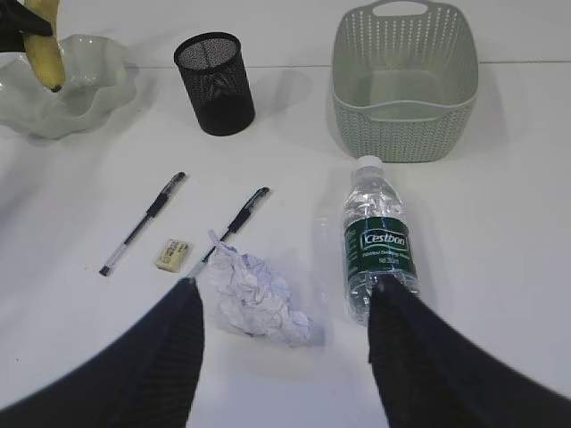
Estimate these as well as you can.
The camera is separated from the spot at <484, 290> by four hundred one millimetres.
The distance from the camera to the spot at <87, 271> comes out to four hundred seventy-six millimetres.
From where the picture was taken, the waste paper seen at <254, 299> is about three hundred sixty-nine millimetres away.
The spot at <87, 271> and the waste paper seen at <254, 299> sit about two hundred sixteen millimetres from each other.
The vector from the spot at <266, 379> to the spot at <484, 290> has a length of two hundred eleven millimetres.
The camera sees the spot at <521, 355> at a depth of three hundred sixty-two millimetres.
